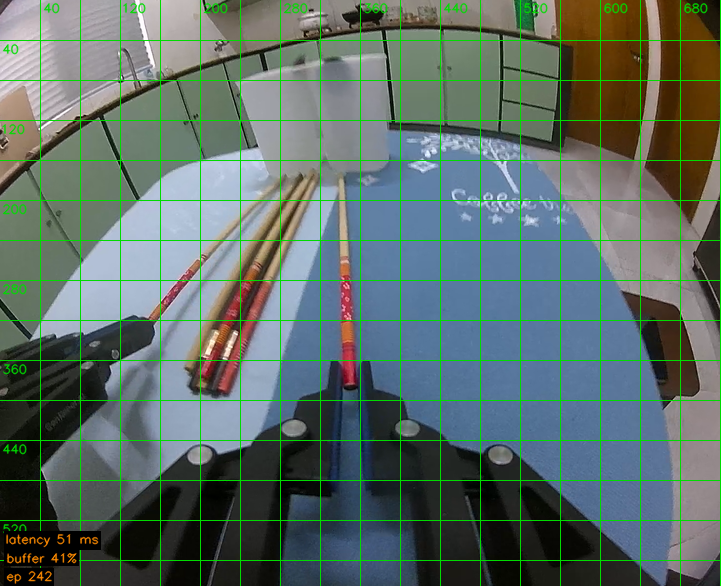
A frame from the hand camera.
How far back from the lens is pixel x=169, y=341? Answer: 6.8 inches
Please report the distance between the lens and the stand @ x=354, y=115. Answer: 9.9 inches
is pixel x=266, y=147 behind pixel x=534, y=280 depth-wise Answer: Yes
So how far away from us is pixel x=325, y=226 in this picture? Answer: 9.3 inches
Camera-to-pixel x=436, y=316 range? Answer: 6.5 inches
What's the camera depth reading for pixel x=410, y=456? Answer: 2.8 inches
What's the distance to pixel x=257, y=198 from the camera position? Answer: 10.9 inches
